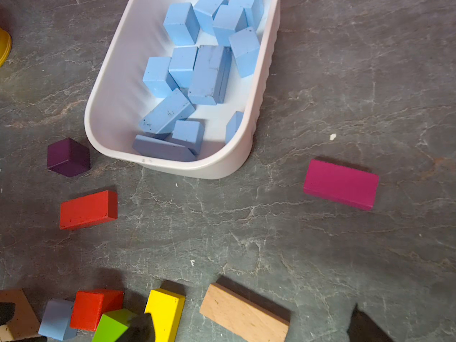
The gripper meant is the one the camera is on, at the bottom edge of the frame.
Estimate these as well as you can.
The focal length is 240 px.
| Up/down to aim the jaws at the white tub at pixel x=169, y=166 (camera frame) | up |
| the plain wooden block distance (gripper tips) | 0.12 m |
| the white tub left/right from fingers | left 0.07 m |
